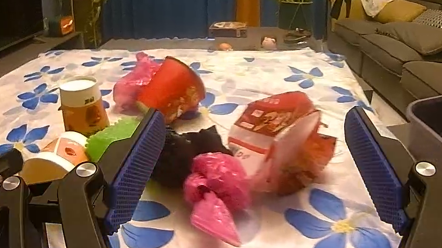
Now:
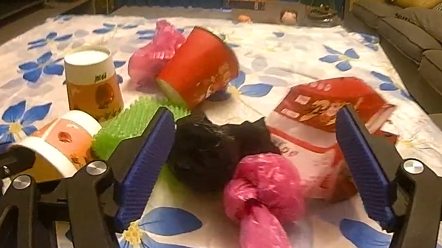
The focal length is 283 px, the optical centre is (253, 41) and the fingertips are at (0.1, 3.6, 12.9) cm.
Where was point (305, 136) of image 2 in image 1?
[256, 142]
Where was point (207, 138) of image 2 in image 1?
[168, 140]
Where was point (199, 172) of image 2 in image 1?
[163, 169]
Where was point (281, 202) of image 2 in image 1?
[228, 190]
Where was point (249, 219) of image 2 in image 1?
[200, 201]
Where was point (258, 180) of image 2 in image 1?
[207, 172]
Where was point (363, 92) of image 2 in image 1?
[300, 102]
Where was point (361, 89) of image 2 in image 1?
[299, 100]
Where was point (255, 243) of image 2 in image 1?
[203, 218]
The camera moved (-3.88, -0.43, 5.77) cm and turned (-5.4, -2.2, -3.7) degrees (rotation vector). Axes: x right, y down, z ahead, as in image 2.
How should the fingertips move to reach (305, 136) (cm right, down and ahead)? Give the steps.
Same point in image 1: (256, 142)
Lens distortion: too large to triangulate
Depth by eye ~ 22.8 cm
Right of the camera ~ 4.5 cm
Down from the camera ~ 8.1 cm
Offset = (right, down, depth) - fingertips = (4.5, 8.1, 22.8) - (0.1, 3.6, 12.9) = (4.4, 4.5, 9.9) cm
Between the fingers? no
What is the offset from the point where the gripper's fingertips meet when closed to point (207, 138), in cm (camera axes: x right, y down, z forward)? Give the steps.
Same point in image 1: (168, 140)
Lens distortion: too large to triangulate
Depth by eye ~ 18.0 cm
Right of the camera ~ -3.1 cm
Down from the camera ~ 6.5 cm
Offset = (right, down, depth) - fingertips = (-3.1, 6.5, 18.0) - (0.1, 3.6, 12.9) = (-3.2, 2.9, 5.1) cm
Between the fingers? no
